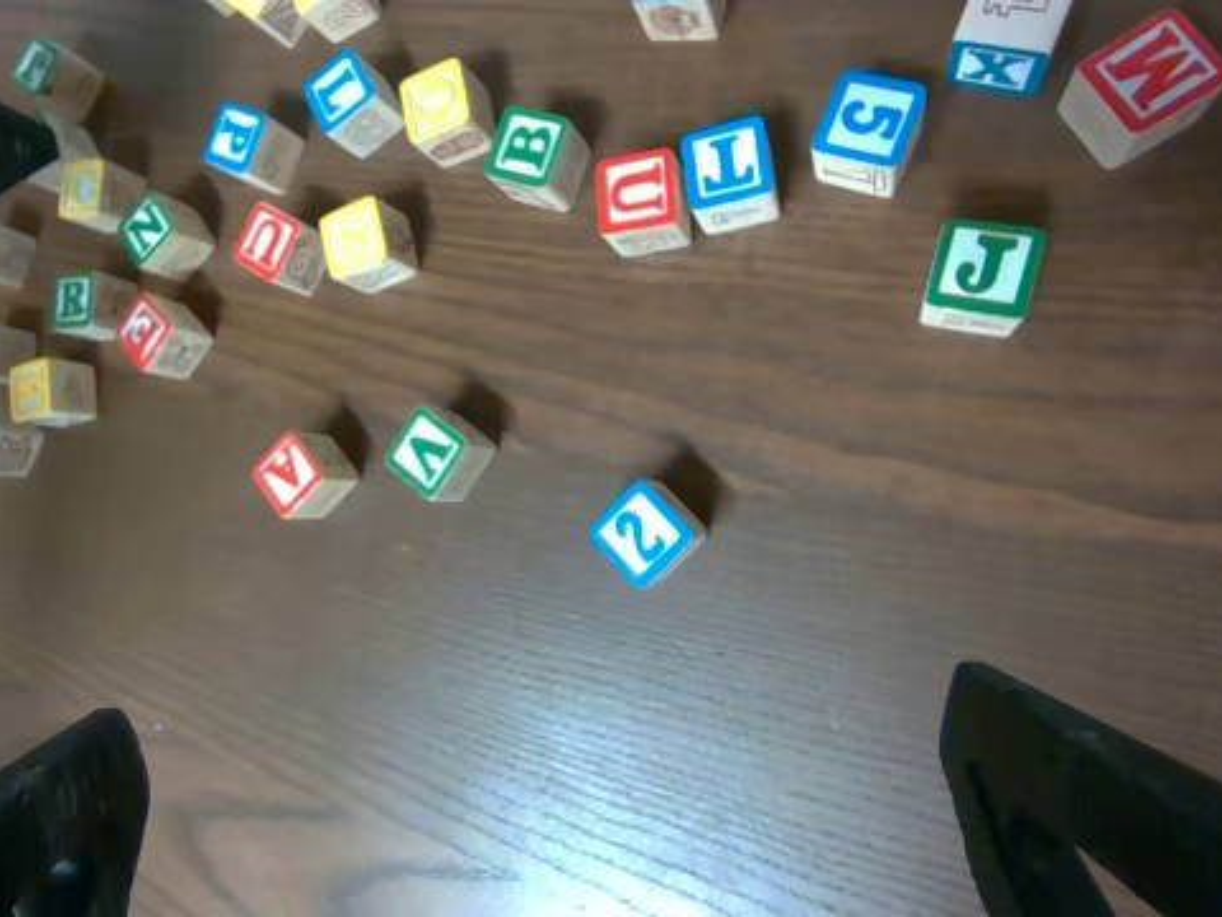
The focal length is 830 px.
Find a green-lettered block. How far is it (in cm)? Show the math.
Pixel: (991, 253)
Endpoints: (972, 331), (994, 224)
Size in pixels = sqrt((994 - 972)^2 + (331 - 224)^2) = 109 px
Real size ≈ 3.5 cm
Depth = focal length * real size / size in pixels = 830 * 3.5 / 109 = 26.7 cm
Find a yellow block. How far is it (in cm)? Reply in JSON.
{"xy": [436, 87], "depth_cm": 35.1}
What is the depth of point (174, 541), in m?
0.43
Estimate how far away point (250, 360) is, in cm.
41.9
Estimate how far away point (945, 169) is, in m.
0.30
